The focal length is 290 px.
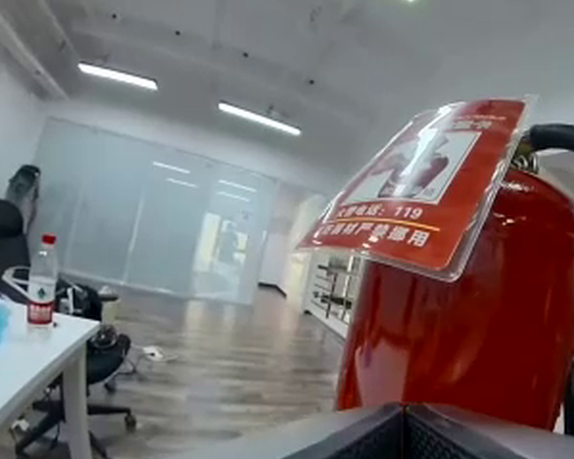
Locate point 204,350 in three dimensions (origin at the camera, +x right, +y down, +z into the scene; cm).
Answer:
(-85.5, 114.4, 283.5)

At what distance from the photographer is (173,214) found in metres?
5.260

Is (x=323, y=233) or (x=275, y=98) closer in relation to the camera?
(x=323, y=233)

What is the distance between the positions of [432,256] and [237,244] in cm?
546.8

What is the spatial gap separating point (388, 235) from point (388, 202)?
0.048ft

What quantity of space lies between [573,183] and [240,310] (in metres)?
6.130

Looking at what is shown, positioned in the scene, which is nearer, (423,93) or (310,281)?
(423,93)

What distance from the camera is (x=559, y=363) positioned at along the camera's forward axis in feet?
0.266

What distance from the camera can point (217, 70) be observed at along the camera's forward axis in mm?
4726

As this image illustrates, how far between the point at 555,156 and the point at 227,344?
11.595 ft

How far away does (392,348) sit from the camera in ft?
0.373

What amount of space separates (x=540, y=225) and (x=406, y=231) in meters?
0.057

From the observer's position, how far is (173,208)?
526.4 centimetres

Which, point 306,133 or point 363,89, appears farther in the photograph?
point 306,133

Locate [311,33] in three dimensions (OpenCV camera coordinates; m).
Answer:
(0.157, -2.506, 3.492)

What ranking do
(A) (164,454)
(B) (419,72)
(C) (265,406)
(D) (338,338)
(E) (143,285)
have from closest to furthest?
(A) (164,454) < (C) (265,406) < (B) (419,72) < (D) (338,338) < (E) (143,285)

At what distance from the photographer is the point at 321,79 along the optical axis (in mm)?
4431

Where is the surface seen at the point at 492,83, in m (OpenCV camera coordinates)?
(1.870, -1.539, 2.236)

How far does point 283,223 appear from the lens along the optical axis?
6.140m

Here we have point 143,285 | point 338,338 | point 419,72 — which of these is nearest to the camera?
point 419,72

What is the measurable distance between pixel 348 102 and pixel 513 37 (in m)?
2.966

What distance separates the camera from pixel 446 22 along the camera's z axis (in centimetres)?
243.7

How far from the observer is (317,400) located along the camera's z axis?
2.049m
